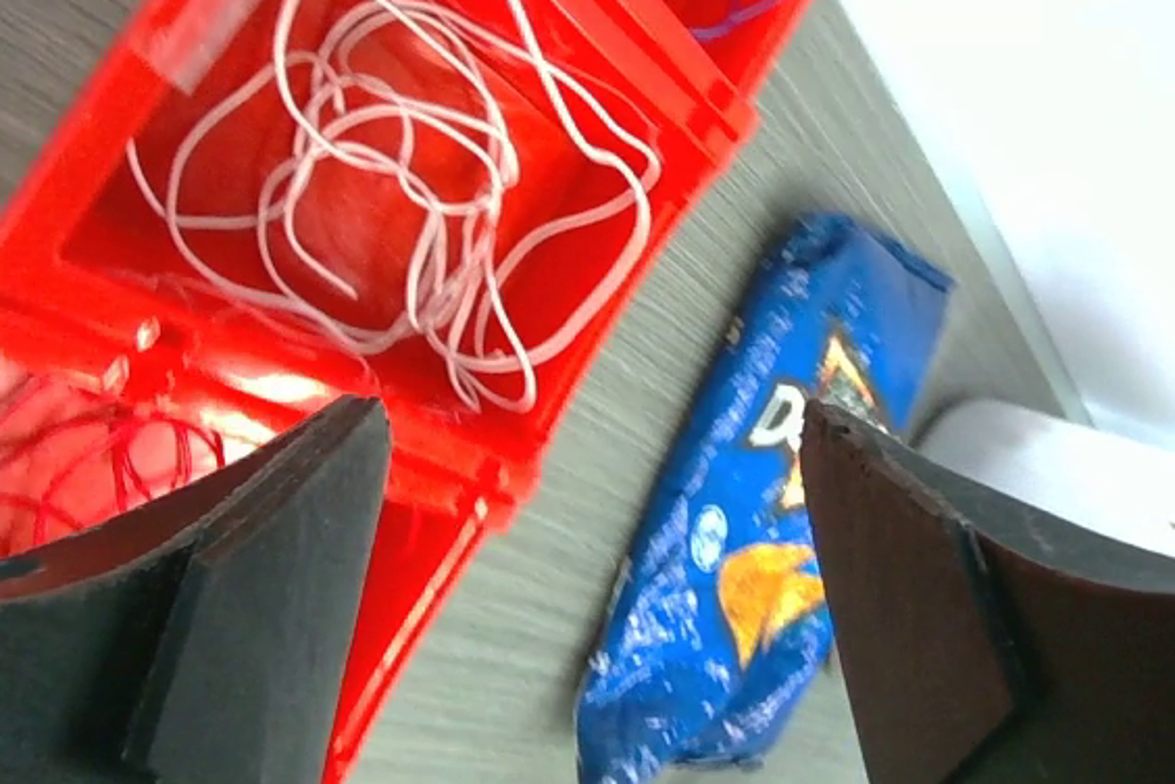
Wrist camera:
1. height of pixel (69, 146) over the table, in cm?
7.6 centimetres
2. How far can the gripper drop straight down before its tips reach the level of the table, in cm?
14.0 centimetres
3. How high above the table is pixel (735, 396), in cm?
2.0 centimetres
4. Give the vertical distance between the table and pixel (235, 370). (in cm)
7.6 centimetres
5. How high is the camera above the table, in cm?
24.6 centimetres
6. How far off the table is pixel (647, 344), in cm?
0.0 centimetres
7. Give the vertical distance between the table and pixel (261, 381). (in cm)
7.5 centimetres
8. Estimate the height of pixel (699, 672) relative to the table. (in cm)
3.2 centimetres
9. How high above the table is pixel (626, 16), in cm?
7.4 centimetres
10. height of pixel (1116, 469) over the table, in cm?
11.3 centimetres
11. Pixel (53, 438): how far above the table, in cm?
0.0 centimetres
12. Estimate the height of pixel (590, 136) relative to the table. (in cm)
3.1 centimetres
